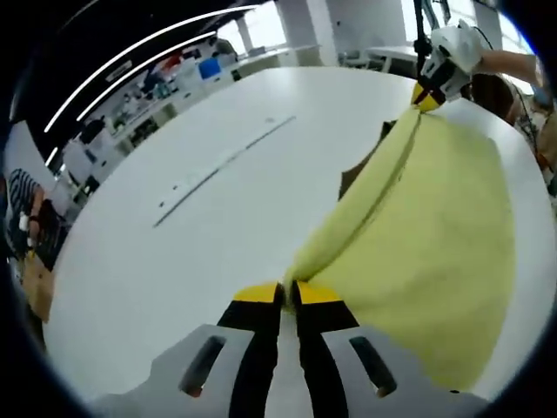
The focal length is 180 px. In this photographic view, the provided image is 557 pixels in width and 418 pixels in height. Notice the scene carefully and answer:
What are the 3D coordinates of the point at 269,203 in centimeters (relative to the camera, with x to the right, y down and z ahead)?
(-1.7, -0.2, 18.6)

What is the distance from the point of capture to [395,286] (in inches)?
3.86

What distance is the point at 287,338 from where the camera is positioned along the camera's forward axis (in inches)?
4.10

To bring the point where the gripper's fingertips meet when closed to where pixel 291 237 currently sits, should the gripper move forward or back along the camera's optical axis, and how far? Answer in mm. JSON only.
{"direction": "forward", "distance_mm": 32}

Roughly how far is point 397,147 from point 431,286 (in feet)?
0.48

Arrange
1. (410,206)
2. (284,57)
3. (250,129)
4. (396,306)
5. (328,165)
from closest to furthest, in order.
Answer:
1. (396,306)
2. (410,206)
3. (328,165)
4. (250,129)
5. (284,57)

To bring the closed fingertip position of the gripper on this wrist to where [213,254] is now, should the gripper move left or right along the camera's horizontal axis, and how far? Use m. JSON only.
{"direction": "left", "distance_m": 0.067}

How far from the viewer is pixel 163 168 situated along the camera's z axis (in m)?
0.31

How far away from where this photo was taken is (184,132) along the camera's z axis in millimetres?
410

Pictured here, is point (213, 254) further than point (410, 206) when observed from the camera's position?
Yes

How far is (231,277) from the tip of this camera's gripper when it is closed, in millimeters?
50

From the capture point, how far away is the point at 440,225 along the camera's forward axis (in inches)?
4.49

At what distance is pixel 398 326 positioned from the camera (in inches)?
3.35

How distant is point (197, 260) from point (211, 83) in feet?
7.30

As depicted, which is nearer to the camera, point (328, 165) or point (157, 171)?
point (328, 165)

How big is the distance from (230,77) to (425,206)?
7.847 ft

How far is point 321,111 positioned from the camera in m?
0.30

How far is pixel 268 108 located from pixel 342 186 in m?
0.28

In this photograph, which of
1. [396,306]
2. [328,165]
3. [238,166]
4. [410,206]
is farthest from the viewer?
[238,166]

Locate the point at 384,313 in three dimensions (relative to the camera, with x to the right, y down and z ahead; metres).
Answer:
(0.062, 0.069, 0.091)

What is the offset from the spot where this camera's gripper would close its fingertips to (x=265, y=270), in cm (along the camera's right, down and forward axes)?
(-1.4, 0.2, 1.8)

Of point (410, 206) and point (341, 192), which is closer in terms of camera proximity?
point (410, 206)

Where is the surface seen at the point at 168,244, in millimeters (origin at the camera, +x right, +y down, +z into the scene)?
(-140, 46, 183)

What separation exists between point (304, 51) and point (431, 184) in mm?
4001

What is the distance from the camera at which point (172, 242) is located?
18.3 centimetres

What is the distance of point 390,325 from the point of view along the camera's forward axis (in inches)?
3.38

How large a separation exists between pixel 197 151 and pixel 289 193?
23.0 cm
